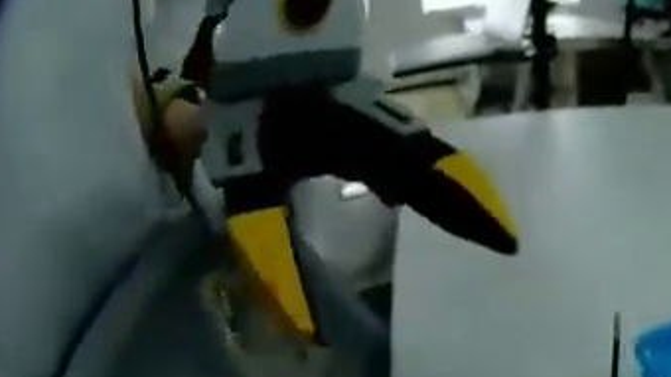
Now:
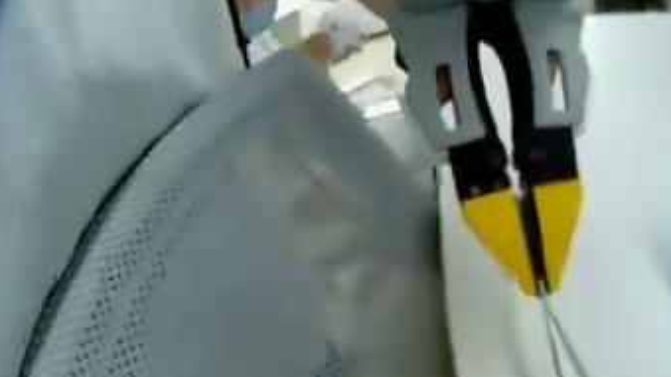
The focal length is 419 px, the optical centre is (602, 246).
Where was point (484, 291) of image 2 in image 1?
out of view
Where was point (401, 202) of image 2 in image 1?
[347, 335]
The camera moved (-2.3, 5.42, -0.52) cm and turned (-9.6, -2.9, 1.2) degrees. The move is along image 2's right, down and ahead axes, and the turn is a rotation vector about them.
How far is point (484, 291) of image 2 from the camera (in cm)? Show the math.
Match in image 1: out of view, so can't triangulate
Estimated depth: about 23.2 cm
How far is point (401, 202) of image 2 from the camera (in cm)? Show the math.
Match in image 1: (347, 335)
Lens distortion: too large to triangulate
Estimated depth: about 27.2 cm
